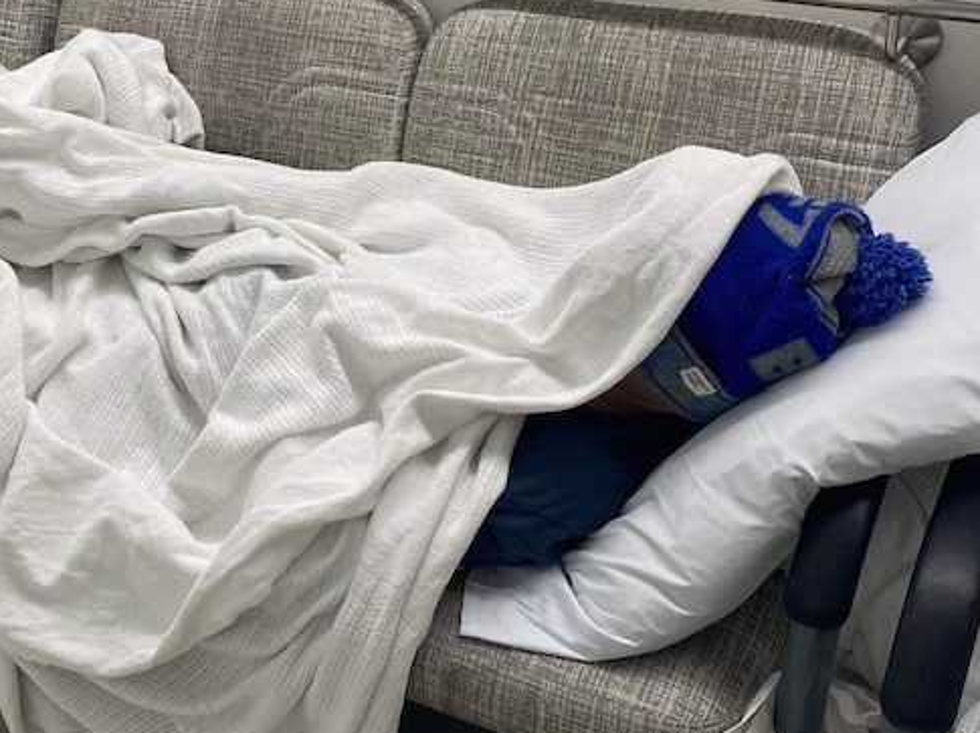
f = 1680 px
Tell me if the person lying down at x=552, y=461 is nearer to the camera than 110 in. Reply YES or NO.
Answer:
YES
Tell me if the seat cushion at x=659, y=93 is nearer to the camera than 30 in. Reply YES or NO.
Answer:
NO
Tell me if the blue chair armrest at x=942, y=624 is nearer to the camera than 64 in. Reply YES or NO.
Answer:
YES
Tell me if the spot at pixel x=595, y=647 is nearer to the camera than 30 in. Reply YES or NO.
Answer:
NO
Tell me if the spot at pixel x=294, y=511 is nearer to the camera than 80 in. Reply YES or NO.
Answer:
YES
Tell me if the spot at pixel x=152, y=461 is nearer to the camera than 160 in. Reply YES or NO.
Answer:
YES
